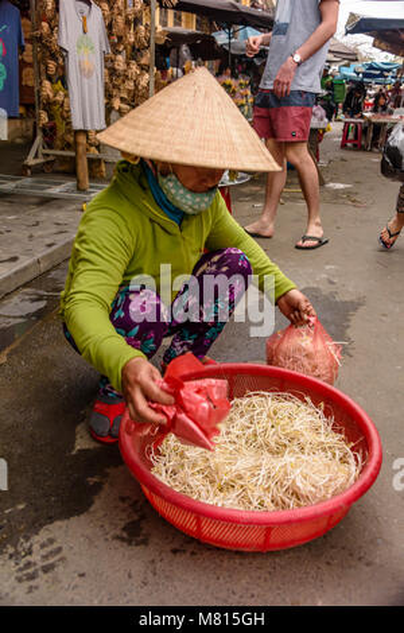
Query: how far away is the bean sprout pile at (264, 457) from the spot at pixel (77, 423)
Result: 0.54m
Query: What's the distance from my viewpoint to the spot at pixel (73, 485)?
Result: 1.70m
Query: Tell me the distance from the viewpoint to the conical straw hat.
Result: 1.55m
